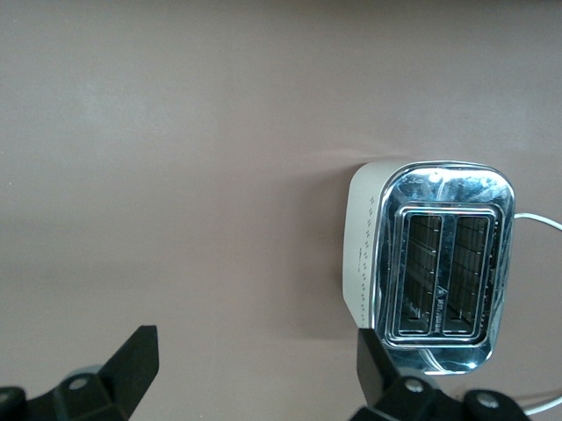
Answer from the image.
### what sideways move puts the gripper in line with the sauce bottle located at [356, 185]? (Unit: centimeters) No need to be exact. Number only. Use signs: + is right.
can't see any sauce bottle

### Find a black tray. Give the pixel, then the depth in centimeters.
no black tray visible

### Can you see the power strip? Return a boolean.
false

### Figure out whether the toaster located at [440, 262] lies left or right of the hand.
right

